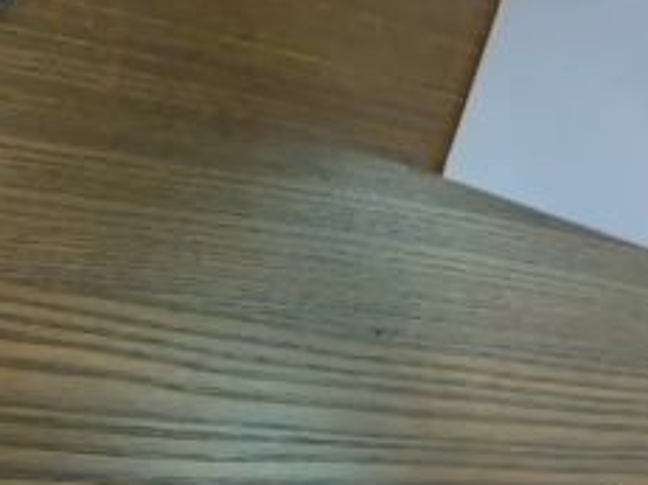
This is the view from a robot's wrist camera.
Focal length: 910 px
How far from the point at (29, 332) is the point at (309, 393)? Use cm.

9.2

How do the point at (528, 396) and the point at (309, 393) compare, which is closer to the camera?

point at (309, 393)

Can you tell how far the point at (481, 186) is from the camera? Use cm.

26.8

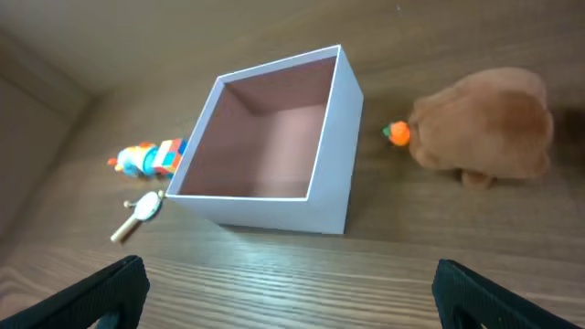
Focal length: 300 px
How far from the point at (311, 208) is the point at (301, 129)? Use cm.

17.5

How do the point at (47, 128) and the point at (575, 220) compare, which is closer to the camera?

point at (575, 220)

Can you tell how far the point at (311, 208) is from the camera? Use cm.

27.4

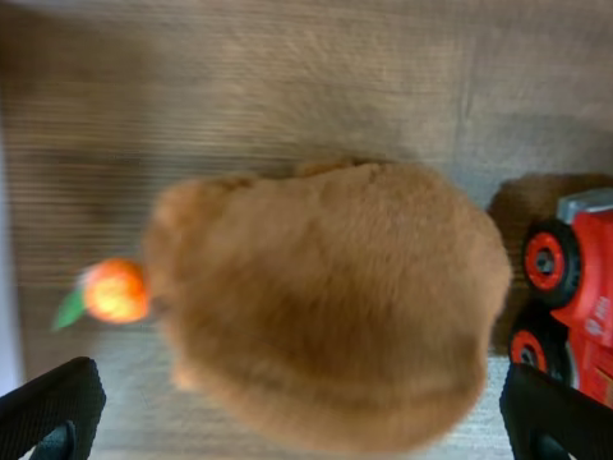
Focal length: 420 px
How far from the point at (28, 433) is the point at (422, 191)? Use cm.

13.3

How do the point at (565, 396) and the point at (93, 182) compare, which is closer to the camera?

point at (565, 396)

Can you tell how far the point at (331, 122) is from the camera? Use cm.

15.9

